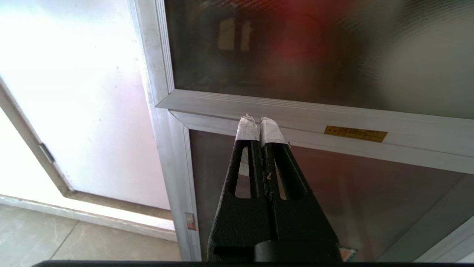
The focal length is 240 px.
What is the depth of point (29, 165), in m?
0.975
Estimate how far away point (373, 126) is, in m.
0.346
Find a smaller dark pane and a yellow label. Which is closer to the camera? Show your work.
Smaller dark pane: at (370, 192), depth: about 44.4 cm
Yellow label: at (355, 133), depth: about 36.4 cm
Compare the depths: 36.4 < 44.4
Answer: yellow label
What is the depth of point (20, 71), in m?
0.708
